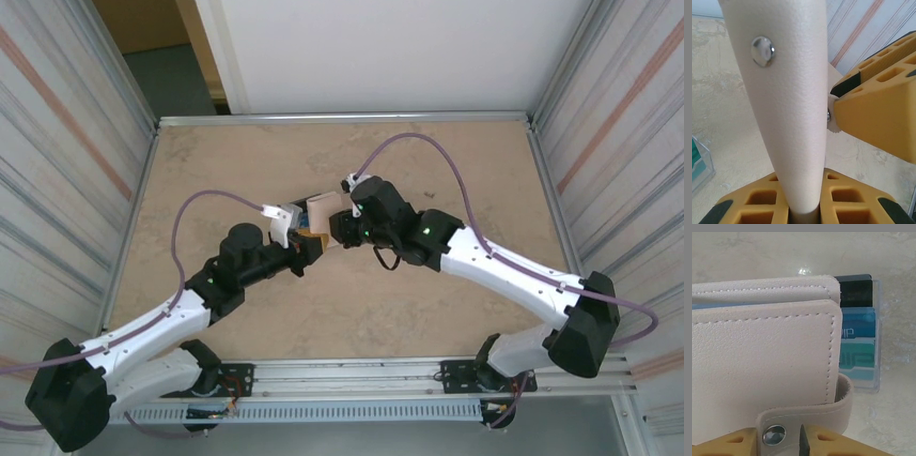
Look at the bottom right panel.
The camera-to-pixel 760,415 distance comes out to 0.088 meters.
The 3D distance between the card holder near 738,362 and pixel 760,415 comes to 0.023 meters.
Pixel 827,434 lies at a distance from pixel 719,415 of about 0.041 meters.
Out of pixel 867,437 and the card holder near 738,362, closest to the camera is the card holder near 738,362.
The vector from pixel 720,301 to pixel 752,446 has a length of 0.052 meters.
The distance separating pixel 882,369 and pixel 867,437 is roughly 0.084 meters.
